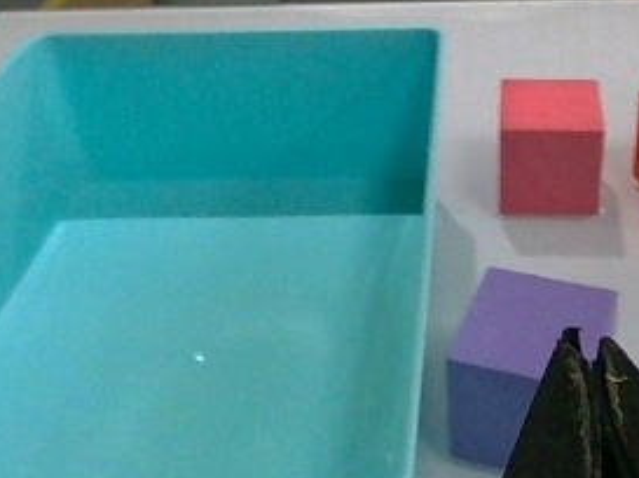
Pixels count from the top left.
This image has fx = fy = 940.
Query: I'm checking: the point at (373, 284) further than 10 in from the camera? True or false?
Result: True.
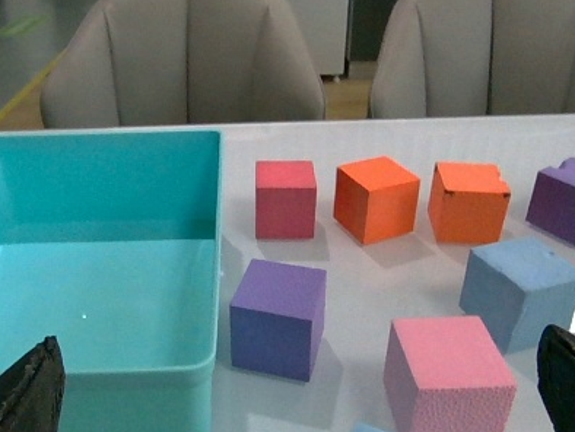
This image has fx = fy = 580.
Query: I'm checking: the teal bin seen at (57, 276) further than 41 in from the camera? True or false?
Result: False.
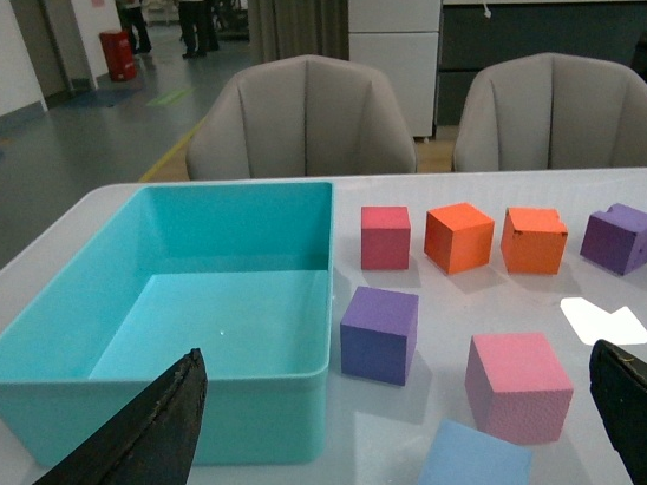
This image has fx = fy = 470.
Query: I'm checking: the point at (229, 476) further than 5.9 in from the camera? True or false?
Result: True.
